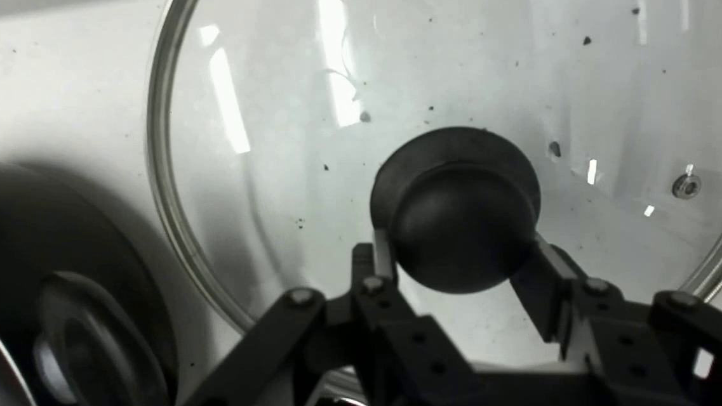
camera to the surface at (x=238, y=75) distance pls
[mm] 256mm.
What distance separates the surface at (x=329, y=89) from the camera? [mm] 244mm.
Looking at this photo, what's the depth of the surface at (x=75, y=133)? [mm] 298mm.
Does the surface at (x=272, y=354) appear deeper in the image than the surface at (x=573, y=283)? No.
